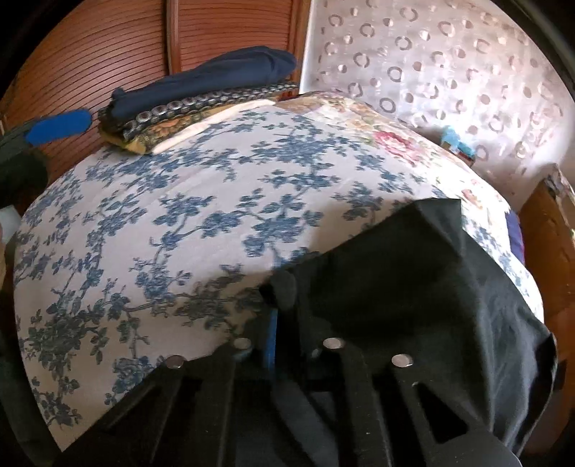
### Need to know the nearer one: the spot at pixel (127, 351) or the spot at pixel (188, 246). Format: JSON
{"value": "spot at pixel (127, 351)"}

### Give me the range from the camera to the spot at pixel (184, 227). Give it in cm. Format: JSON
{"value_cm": 21.2}

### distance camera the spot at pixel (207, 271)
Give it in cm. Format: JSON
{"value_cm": 18.6}

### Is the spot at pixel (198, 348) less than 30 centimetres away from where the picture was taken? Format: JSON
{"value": true}

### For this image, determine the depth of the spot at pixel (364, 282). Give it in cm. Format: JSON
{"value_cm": 16.4}

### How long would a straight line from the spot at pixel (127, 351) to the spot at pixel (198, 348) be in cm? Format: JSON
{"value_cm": 6.7}

